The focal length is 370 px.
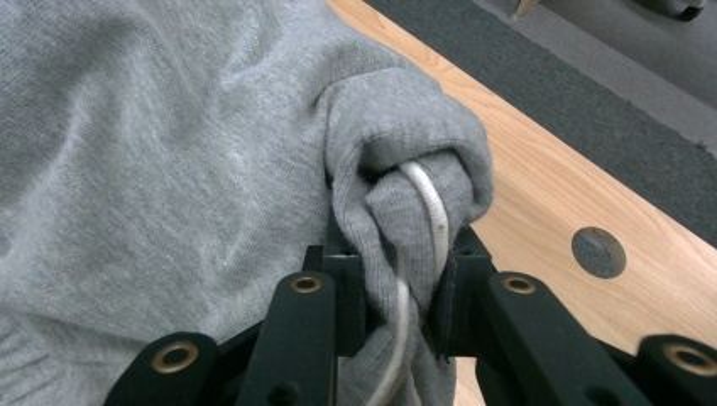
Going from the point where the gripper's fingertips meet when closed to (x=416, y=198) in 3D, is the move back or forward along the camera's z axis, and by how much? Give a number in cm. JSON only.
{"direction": "back", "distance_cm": 3.7}

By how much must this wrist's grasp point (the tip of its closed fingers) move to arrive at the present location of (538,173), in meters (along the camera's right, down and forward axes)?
(0.173, -0.036, 0.255)

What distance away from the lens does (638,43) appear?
4.448 feet

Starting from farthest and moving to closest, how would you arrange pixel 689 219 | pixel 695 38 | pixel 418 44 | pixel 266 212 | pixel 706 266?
pixel 695 38 → pixel 689 219 → pixel 418 44 → pixel 706 266 → pixel 266 212

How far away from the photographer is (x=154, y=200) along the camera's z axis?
97 mm

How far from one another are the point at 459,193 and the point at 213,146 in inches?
2.59

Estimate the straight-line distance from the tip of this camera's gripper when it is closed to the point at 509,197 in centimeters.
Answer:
27.8

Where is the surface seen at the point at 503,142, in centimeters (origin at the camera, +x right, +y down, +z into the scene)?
(15.2, -6.2, 38.2)

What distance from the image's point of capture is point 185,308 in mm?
95

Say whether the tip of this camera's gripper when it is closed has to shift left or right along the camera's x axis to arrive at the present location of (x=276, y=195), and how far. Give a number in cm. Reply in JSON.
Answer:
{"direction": "left", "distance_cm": 3.0}

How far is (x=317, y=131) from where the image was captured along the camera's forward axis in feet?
0.314

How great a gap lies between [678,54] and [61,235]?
184.5 centimetres

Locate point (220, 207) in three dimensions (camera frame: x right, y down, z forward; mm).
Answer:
(-36, 1, 97)

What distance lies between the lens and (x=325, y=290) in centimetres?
6.7

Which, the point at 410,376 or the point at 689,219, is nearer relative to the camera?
the point at 410,376

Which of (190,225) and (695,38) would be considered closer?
(190,225)

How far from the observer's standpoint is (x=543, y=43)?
1329 mm

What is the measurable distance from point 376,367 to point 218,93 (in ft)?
0.276

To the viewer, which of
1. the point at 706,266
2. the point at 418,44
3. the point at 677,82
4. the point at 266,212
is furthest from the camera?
the point at 677,82

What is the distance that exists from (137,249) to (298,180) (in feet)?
0.154

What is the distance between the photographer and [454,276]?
0.247 ft

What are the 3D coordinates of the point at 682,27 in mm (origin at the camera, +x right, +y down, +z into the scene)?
(1244, -669, 1402)

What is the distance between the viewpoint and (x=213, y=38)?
4.27 inches

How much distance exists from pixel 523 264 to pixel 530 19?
4.583 feet

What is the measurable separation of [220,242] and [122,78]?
2.01 inches

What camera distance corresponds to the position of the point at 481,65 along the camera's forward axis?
1.265 metres
